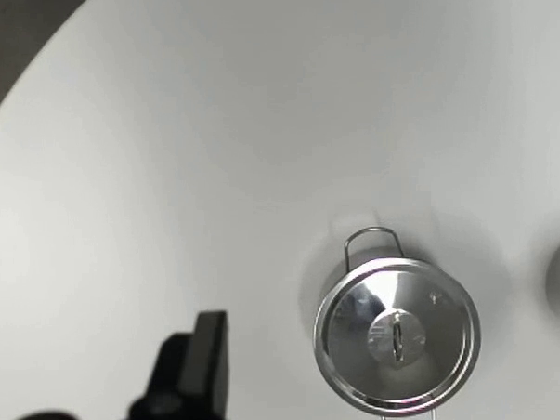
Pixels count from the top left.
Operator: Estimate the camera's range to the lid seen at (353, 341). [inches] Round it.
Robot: About 16 inches from the camera.
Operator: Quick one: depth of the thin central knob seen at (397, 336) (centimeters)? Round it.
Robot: The camera is 41 centimeters from the thin central knob seen at (397, 336).
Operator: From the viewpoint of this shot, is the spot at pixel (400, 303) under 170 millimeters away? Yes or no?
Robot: No.
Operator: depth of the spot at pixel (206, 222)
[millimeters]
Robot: About 478 millimeters from the camera.
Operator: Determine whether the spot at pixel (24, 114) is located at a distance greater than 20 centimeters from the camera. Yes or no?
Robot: Yes.
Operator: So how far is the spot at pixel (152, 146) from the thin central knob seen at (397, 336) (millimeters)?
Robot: ~209 millimeters
